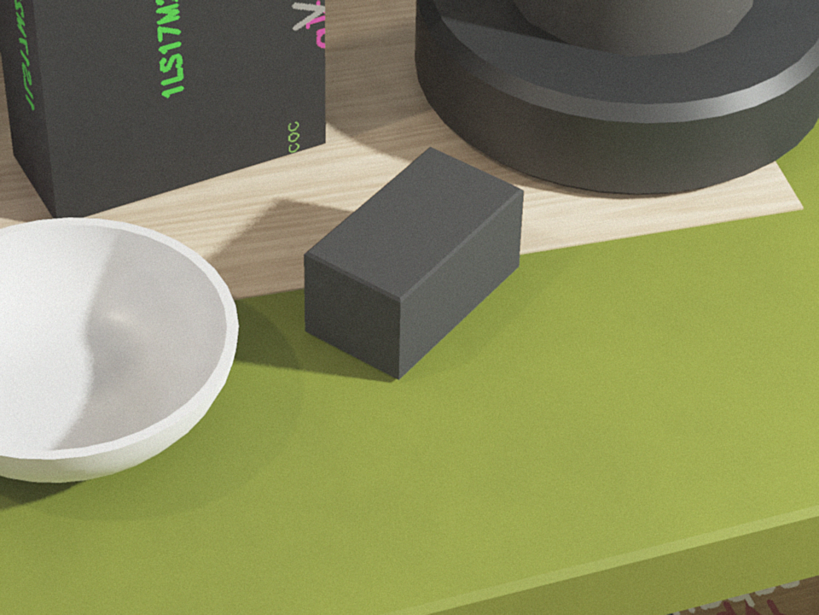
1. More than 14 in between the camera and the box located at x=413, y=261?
yep
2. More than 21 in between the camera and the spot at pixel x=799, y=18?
yep
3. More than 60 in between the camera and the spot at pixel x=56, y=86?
nope
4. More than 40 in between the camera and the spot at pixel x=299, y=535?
nope
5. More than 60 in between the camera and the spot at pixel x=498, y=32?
nope
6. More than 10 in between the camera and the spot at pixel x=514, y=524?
yep
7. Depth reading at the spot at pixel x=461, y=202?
25.7 in
